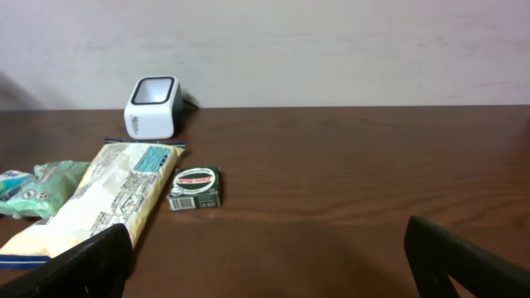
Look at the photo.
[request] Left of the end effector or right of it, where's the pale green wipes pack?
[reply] Left.
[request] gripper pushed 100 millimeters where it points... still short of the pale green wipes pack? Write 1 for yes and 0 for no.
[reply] 1
